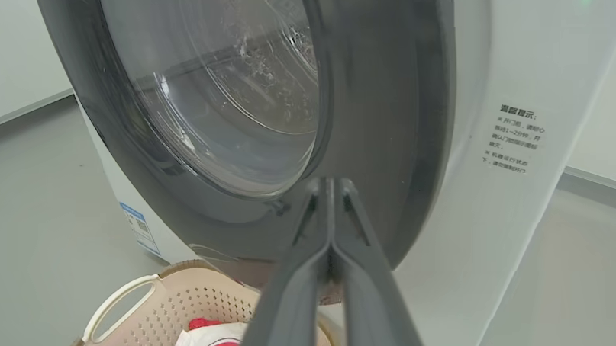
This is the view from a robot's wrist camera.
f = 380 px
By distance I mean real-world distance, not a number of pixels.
Q: What's the length of the vector from the spot at column 603, row 288 to the spot at column 594, row 62?
A: About 699 millimeters
Q: camera to the spot at column 534, row 212 distance pls
A: About 227 millimeters
Q: Which has the larger depth value, the spot at column 137, row 250 or the spot at column 594, row 62?
A: The spot at column 137, row 250
Q: Say the depth of the spot at column 383, row 167.
A: About 184 millimeters
Q: So how far away from us is the spot at column 547, row 250 in this picture?
A: About 743 millimeters
Q: From this vantage point, how far off is the spot at column 164, row 56?
A: About 402 millimeters
Q: What distance separates the spot at column 603, row 288 from the camera?
A: About 675 millimeters
